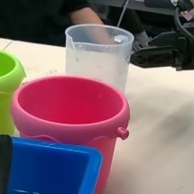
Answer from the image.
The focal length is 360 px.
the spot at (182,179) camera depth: 39 cm
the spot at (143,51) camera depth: 50 cm
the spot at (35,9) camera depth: 110 cm
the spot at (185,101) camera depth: 52 cm
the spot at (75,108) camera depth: 39 cm
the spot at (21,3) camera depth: 106 cm
